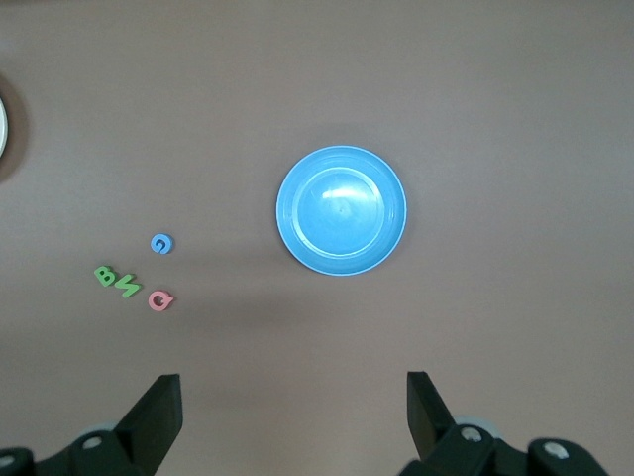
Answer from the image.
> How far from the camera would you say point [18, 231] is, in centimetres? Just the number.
61.0
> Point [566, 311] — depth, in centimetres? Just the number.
61.8
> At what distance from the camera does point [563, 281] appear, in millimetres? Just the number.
613
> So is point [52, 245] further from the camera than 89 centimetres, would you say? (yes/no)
no
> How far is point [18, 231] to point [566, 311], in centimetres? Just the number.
89.5
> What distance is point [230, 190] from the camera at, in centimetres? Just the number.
60.4
